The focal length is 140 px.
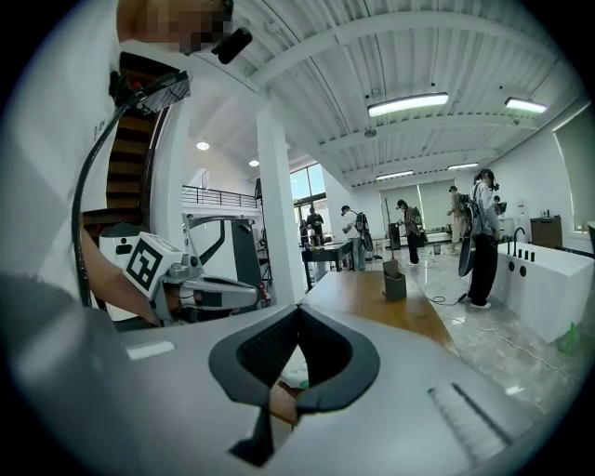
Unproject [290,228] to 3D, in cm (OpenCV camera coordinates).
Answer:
(-8.4, -7.6, 134.5)

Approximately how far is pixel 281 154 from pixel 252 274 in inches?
51.17

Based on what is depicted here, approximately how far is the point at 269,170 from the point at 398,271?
1.358m

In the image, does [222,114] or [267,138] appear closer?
[267,138]

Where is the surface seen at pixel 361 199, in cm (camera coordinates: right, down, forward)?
(253.6, -150.8, 538.9)

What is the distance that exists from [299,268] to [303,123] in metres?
2.340

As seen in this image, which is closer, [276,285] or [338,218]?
[276,285]

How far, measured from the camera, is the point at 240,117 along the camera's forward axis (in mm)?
3394

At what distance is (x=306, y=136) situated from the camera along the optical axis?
86.91 inches

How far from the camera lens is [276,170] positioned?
127.4cm

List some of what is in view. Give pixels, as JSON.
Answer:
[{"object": "white pack", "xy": [296, 376]}]

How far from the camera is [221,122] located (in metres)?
3.454

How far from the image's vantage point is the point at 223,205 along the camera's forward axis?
6.685 metres

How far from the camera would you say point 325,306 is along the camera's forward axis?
0.595 m

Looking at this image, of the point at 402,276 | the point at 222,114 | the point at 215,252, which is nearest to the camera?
the point at 402,276

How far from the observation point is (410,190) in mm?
4186

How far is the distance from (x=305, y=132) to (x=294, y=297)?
2.571 meters

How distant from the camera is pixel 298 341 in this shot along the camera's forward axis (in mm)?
93
